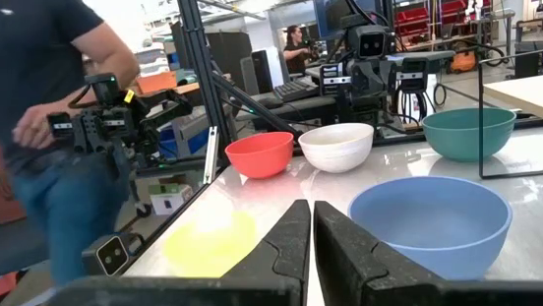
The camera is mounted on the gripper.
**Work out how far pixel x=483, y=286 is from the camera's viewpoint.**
3.4 cm

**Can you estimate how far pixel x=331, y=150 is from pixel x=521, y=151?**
34.3 cm

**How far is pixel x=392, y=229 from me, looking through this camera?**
36.9 cm

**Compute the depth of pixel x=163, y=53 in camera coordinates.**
236.8 cm

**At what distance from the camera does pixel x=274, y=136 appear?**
75.1 cm

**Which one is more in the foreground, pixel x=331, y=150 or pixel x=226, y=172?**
pixel x=331, y=150

